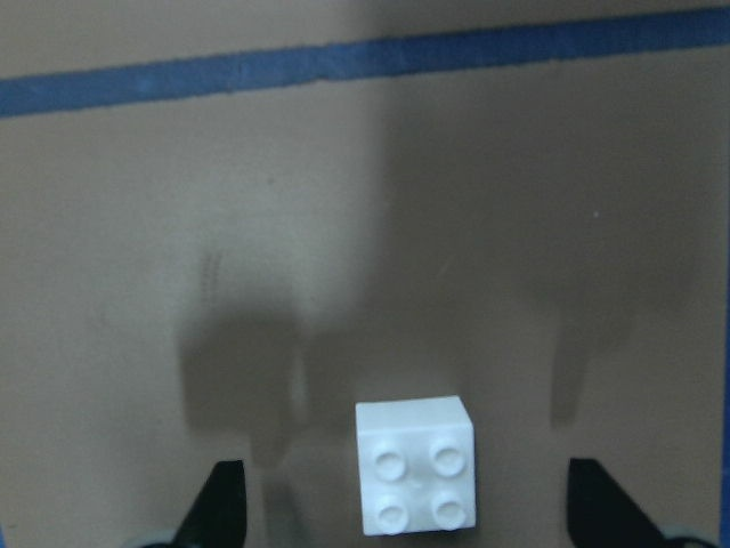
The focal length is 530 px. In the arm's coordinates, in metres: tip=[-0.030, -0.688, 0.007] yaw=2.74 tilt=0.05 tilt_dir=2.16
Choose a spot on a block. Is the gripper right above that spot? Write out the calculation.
Block: at (413, 456)
Where the gripper would land: (409, 466)
Error right in the picture: about 0.000 m
Error up in the picture: about 0.007 m
Picture right, in the arm's axes = (cos(yaw), sin(yaw)) = (cos(2.74), sin(2.74)) = (-0.920, 0.391)
Picture up, in the arm's axes = (-sin(yaw), cos(yaw)) = (-0.391, -0.920)
Move = error right * picture right + error up * picture up = 0.000 * (-0.920, 0.391) + 0.007 * (-0.391, -0.920) = (-0.003, -0.006) m
New position = tip + move = (-0.030, -0.688) + (-0.003, -0.006) = (-0.033, -0.694) m
Distance to move = sqrt((-0.003)^2 + (-0.006)^2) = 0.007 m
Lined up (within 0.02 m)? 0.007 < 0.02, so yes
